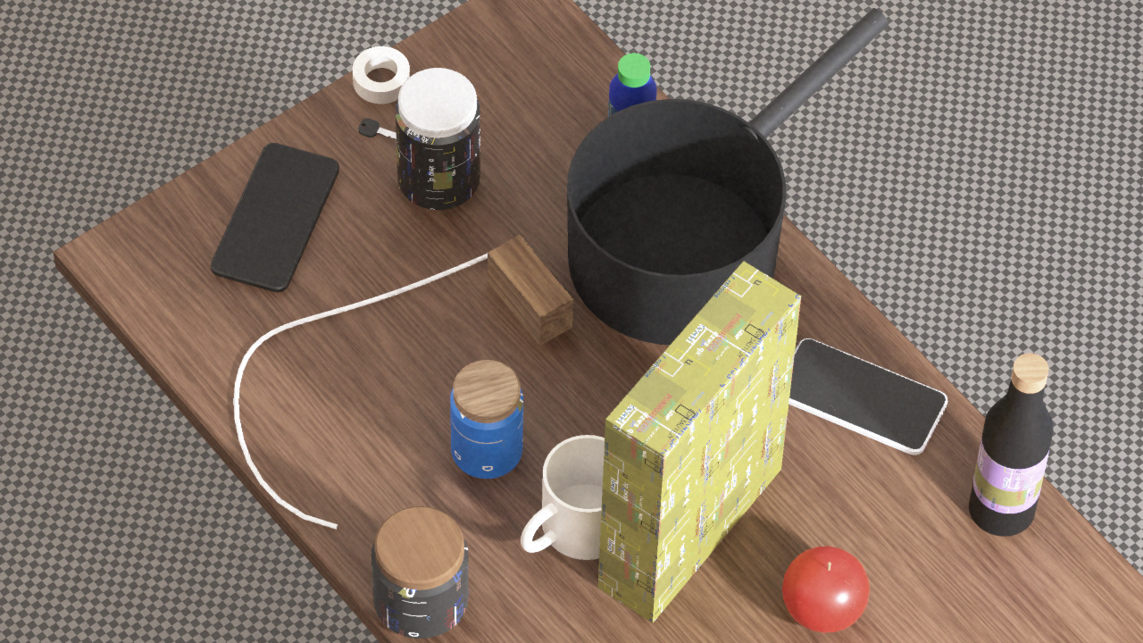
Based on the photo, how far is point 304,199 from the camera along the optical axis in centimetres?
376.7

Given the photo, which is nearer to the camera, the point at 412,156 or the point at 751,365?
the point at 751,365

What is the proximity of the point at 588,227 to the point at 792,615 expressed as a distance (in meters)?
0.464

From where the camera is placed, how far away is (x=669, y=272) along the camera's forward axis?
12.248 ft

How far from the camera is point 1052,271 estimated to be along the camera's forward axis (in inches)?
187.17

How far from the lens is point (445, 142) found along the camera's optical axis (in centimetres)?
368.0

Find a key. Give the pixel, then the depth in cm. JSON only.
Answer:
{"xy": [374, 129], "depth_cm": 382.0}

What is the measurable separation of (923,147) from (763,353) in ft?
4.958

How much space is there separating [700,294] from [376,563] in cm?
40.1

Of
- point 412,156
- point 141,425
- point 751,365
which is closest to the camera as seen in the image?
point 751,365

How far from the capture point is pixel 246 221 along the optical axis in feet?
12.309

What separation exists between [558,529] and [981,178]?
4.692ft

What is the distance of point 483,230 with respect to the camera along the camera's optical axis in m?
3.761

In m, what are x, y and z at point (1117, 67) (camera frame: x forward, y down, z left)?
(4.924, -0.312, -0.670)

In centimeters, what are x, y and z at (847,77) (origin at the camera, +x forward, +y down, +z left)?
(490.9, -29.9, -33.8)

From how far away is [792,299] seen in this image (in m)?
3.383

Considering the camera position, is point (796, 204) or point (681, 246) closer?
point (681, 246)

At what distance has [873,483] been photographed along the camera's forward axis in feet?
11.859
